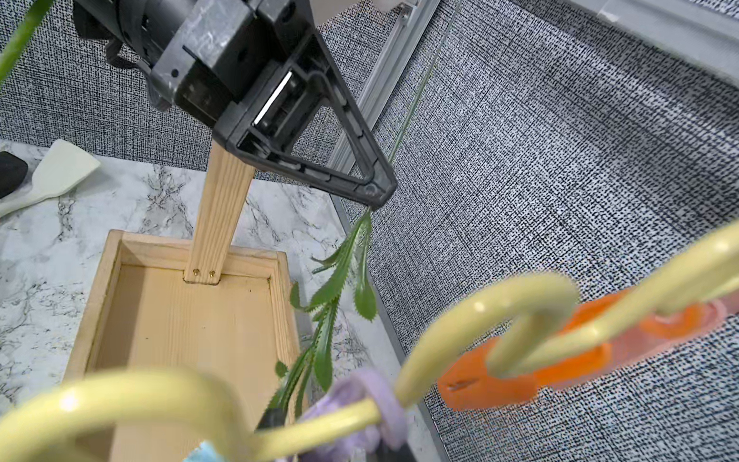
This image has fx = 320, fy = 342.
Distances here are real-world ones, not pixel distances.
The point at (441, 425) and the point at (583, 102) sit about 42.5cm from each other.
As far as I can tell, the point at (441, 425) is 47.4cm from the camera.
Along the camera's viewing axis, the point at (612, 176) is 37.8cm out.
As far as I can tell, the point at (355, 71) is 64.8cm from the camera.
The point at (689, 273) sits 7.7cm from the camera.
